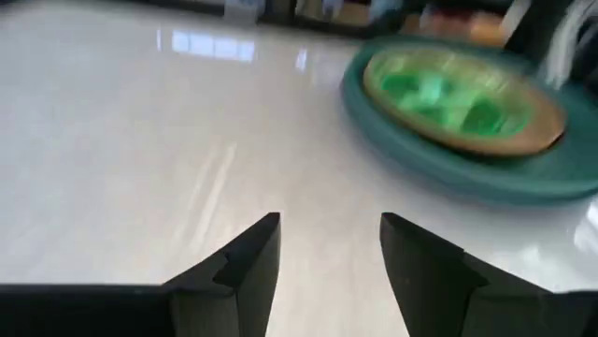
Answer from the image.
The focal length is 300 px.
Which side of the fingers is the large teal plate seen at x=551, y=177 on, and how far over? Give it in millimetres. Right 198 millimeters.
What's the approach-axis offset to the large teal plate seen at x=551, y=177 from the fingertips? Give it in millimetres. 137 millimeters.
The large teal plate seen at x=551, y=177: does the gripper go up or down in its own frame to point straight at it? Down.
